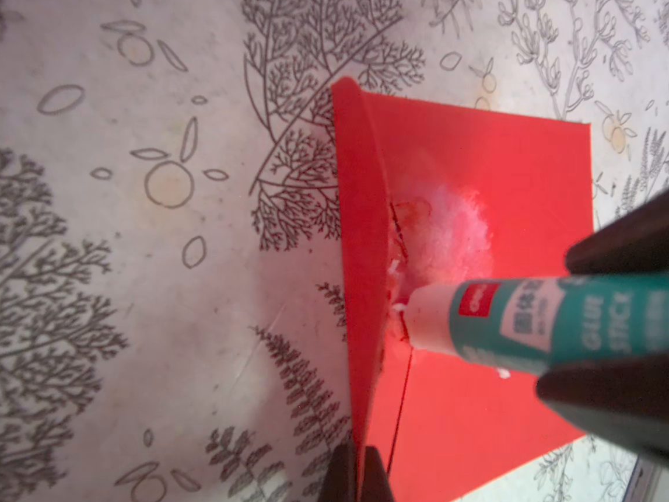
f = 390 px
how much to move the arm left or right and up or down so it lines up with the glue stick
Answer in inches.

Right 1.1 inches; up 1.8 inches.

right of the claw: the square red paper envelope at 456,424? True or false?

True.

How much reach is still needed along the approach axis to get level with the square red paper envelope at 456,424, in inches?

0.6 inches.

